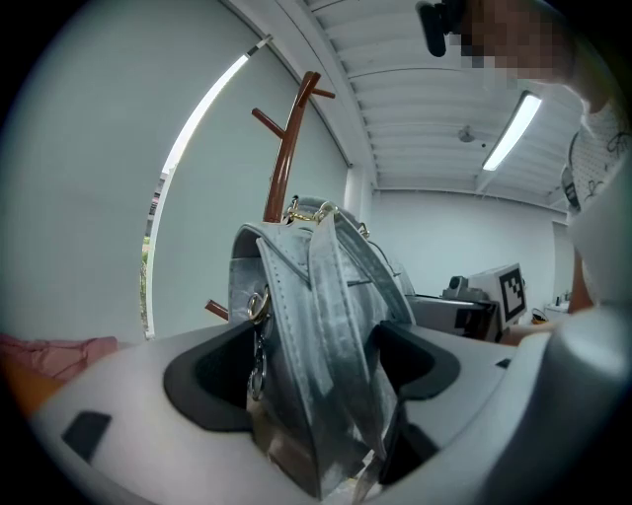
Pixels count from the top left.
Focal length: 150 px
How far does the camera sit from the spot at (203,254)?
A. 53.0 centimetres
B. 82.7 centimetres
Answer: A. 53.0 centimetres
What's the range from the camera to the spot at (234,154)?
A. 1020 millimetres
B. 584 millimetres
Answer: B. 584 millimetres
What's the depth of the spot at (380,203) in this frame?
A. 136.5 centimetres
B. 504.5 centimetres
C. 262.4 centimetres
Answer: C. 262.4 centimetres
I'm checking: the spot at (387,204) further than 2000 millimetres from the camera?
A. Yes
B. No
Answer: A. Yes
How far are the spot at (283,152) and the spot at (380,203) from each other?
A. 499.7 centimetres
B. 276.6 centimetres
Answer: B. 276.6 centimetres
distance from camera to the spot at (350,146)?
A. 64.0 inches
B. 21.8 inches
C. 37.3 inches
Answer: A. 64.0 inches
